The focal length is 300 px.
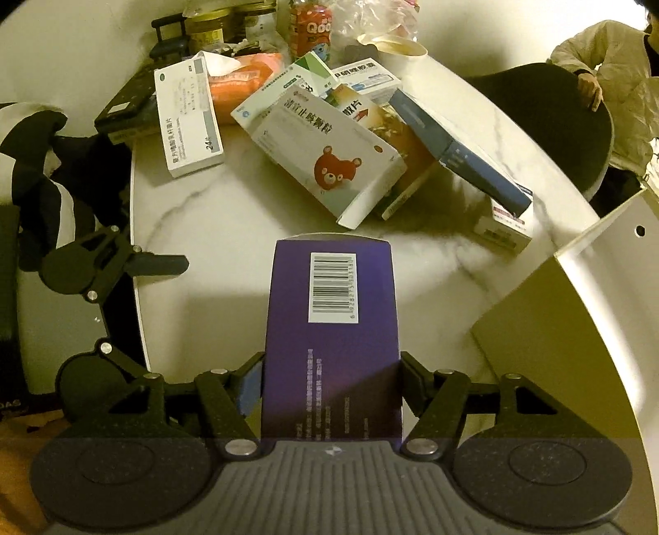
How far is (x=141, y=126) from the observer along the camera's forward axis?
0.986ft

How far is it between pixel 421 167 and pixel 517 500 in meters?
0.258

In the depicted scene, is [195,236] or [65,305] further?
[195,236]

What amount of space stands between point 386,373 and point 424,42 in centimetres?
89.6

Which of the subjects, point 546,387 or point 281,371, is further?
point 546,387

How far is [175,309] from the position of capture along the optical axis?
0.747 ft

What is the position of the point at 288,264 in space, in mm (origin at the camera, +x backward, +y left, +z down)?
(-135, 18, -9)

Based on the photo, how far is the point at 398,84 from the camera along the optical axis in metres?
0.306

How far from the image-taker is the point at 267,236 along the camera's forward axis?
0.265 m

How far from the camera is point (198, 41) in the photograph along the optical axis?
384 mm

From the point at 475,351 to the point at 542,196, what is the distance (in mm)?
253

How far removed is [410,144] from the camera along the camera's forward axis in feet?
0.827

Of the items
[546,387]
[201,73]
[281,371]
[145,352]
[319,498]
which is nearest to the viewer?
[319,498]

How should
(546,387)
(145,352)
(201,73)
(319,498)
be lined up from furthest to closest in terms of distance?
(201,73)
(145,352)
(546,387)
(319,498)

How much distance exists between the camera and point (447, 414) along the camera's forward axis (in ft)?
0.223

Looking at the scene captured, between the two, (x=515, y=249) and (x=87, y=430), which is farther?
(x=515, y=249)

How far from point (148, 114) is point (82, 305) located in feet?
0.898

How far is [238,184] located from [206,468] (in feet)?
0.943

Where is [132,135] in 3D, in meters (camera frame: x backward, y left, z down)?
(-0.313, 0.262, -0.197)

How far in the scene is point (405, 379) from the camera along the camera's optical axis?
0.110 meters

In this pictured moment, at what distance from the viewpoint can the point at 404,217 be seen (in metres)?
0.285

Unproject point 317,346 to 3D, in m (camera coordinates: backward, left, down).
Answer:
(-0.118, 0.005, 0.024)

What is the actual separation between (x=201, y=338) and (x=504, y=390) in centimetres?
20.7
